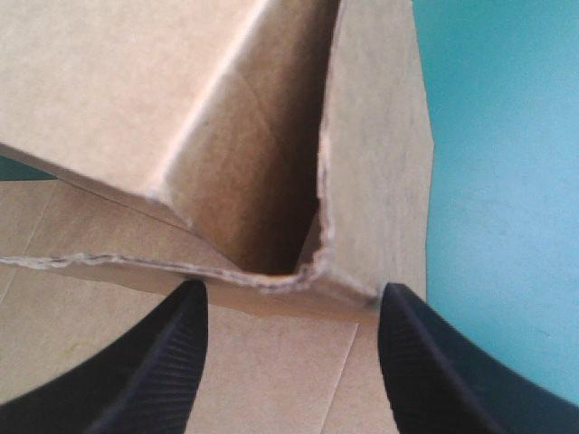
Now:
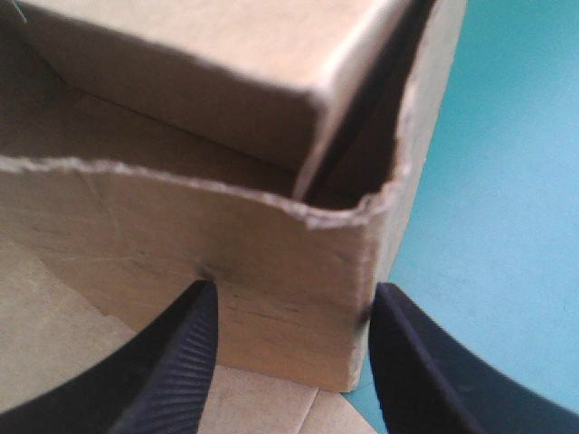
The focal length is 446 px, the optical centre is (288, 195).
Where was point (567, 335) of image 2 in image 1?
out of view
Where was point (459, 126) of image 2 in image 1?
[488, 30]
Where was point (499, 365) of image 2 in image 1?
[539, 283]
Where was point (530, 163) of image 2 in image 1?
[573, 57]
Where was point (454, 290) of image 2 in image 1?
[489, 214]
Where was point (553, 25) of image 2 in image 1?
out of view
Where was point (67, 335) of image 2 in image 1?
[153, 296]
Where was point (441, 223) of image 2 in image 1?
[472, 146]
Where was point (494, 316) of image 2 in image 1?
[532, 235]
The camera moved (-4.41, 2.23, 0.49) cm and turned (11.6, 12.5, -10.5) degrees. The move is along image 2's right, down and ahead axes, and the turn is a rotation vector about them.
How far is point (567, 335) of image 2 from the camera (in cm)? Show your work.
Match in image 1: out of view, so can't triangulate
Estimated depth ≈ 22.7 cm
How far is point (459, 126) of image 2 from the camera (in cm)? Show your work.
Match in image 1: (488, 30)
Lens distortion: small
With the camera's turn undone = (488, 30) rotated by (-11.6, -12.5, 10.5) degrees = (390, 160)
Parallax in x = 390 - 459 = -69 px
Pixels from centre = 390 - 288 = 102 px
Depth = (focal length × move right - pixels from centre × move ahead) / parallax = (446 × (-4.41) - 102 × 0.49) / (-69) = (-1966.86 - 49.98) / (-69) = -2016.84 / (-69) = 29.2 cm
